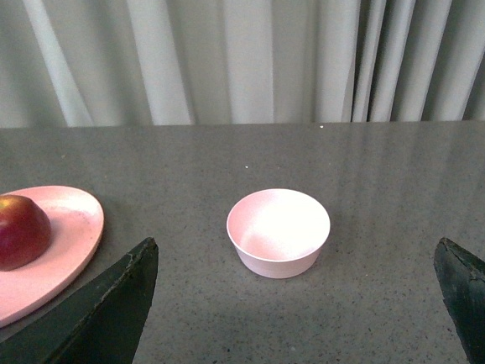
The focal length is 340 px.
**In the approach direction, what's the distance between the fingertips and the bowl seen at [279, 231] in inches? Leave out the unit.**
10.6

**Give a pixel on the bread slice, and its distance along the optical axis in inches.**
Not in view

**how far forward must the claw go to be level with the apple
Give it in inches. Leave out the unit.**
8.5

